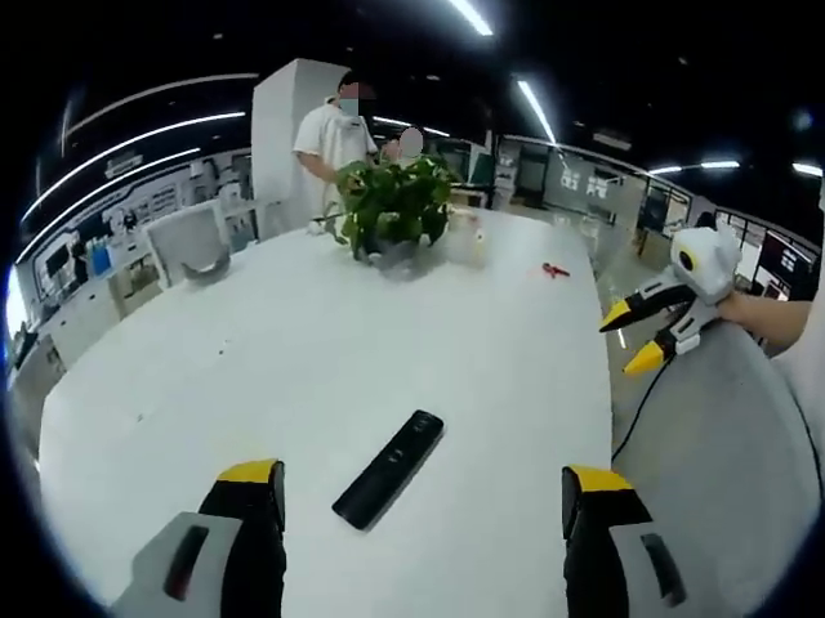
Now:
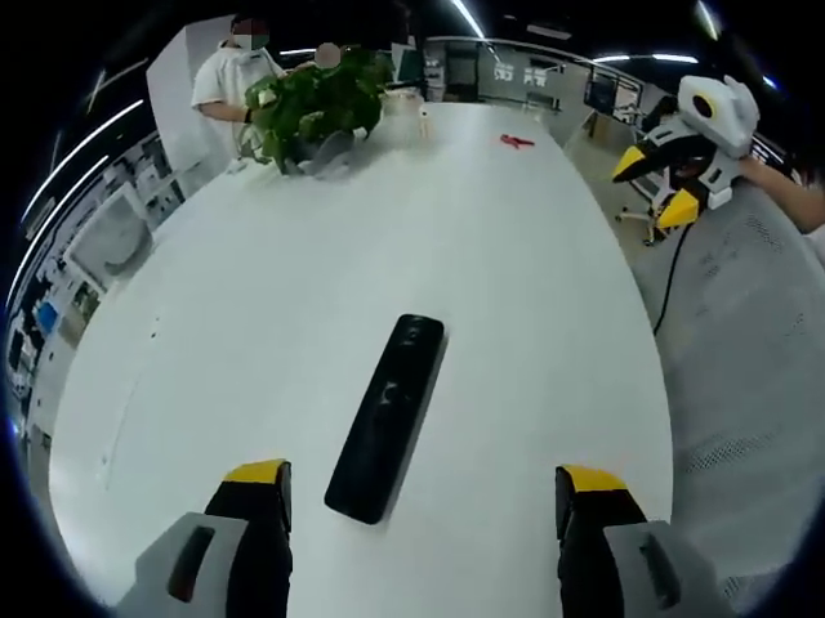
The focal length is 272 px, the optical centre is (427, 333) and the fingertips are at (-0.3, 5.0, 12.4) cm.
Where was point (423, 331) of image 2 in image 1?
[429, 424]
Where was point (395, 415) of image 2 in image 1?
[394, 473]
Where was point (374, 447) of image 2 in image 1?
[375, 484]
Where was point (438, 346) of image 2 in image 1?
[436, 437]
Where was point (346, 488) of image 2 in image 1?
[349, 503]
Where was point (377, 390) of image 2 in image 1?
[387, 452]
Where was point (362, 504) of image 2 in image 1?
[358, 515]
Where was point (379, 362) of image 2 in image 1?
[394, 436]
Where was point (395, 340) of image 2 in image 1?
[408, 425]
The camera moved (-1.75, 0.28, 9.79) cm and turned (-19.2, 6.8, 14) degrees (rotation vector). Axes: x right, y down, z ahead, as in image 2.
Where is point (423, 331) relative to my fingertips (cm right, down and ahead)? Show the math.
Match in image 1: (429, 424)
Lens distortion: too large to triangulate
Depth ≈ 19.9 cm
Right of the camera = (x - centre x) × depth / focal length = (423 - 427) × 19.9 / 272 = -0.3 cm
Down from the camera = (y - centre y) × depth / focal length = (331 - 333) × 19.9 / 272 = -0.1 cm
From the fingertips = (right, down, depth) - fingertips = (-0.3, -0.1, 19.9) - (-0.3, 5.0, 12.4) = (0.0, -5.1, 7.5) cm
Between the fingers? no
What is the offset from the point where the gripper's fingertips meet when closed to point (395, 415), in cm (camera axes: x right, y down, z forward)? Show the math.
Match in image 1: (394, 473)
Lens distortion: too large to triangulate
Depth ≈ 16.4 cm
Right of the camera ≈ -2.0 cm
Down from the camera ≈ 5.1 cm
From the fingertips = (right, down, depth) - fingertips = (-2.0, 5.1, 16.4) - (-0.3, 5.0, 12.4) = (-1.7, 0.1, 4.0) cm
Between the fingers? no
